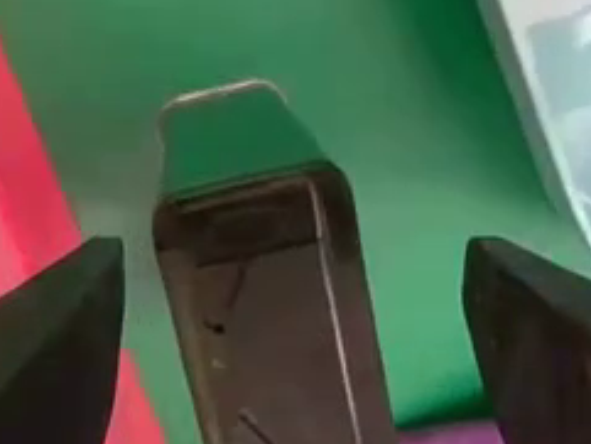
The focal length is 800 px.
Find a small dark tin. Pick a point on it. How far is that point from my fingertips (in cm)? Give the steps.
Where the fingertips would meet: pixel (299, 269), depth ≈ 11.0 cm
Small dark tin: pixel (268, 329), depth ≈ 11.9 cm
Ahead = object depth - fingertip depth = 11.9 - 11.0 = 0.9 cm
Right of the fingertips ≈ -0.4 cm
Down from the fingertips ≈ 1.1 cm
Total distance = √(ahead² + right² + down²) = √(0.9² + (-0.4)² + 1.1²) = 1.5 cm
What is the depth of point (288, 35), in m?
0.19
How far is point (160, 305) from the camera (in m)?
0.21
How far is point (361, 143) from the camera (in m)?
0.20
